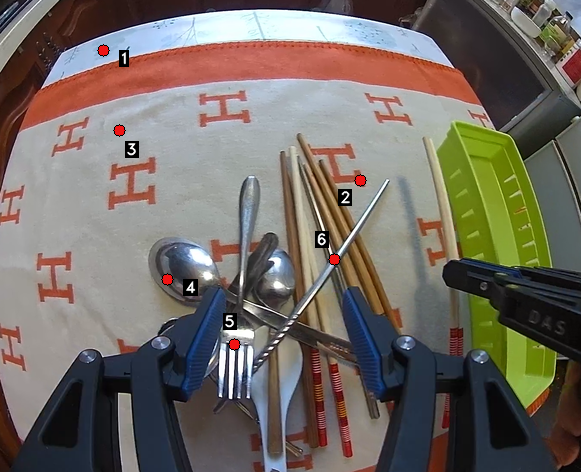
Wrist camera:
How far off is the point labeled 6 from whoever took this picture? It's roughly 191 millimetres from the lens.
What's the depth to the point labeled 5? I'd say 155 millimetres.
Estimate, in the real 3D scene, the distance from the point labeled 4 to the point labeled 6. I'd say 122 millimetres.
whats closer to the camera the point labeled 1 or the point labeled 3 It's the point labeled 3.
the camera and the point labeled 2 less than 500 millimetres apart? yes
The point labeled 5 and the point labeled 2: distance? That's roughly 165 millimetres.
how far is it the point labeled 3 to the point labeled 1 It comes to 192 millimetres.
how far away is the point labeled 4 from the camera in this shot It's 174 millimetres away.
